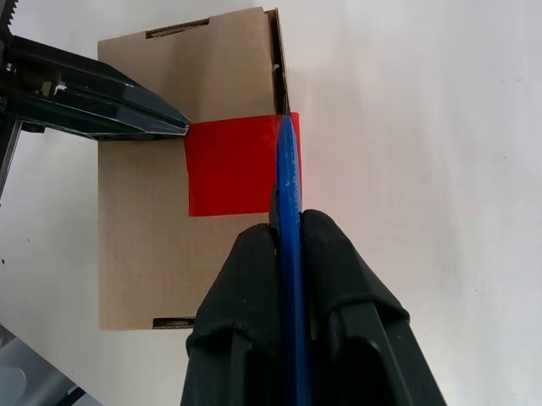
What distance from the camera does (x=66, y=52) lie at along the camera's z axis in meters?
0.120

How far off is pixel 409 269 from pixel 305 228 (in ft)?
0.450

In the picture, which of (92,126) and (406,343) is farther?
(92,126)

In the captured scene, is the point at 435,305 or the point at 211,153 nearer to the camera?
the point at 211,153

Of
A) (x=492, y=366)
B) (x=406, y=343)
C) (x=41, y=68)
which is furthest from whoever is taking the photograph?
(x=492, y=366)

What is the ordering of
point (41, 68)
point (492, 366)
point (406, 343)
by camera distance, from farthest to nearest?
point (492, 366), point (41, 68), point (406, 343)

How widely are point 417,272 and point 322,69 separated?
13.7 centimetres

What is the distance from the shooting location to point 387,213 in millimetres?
198

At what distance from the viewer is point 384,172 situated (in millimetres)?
200

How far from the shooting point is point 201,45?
0.463 ft

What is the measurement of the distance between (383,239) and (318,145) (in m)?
0.069

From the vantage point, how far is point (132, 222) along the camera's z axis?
0.135 m

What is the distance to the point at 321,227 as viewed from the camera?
0.079 meters

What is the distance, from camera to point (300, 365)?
2.39 inches

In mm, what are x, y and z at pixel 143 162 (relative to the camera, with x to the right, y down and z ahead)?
(-50, -16, 138)

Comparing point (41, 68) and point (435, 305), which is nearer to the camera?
point (41, 68)

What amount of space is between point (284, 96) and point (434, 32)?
13.0cm

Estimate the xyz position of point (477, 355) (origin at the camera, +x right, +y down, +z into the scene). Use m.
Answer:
(0.115, 0.085, 0.181)

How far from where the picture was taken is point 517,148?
192 mm

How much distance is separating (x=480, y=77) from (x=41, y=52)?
0.738ft

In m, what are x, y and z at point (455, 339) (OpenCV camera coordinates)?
(0.105, 0.077, 0.184)

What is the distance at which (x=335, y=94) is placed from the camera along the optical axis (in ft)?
0.692

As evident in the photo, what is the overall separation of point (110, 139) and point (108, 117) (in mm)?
18
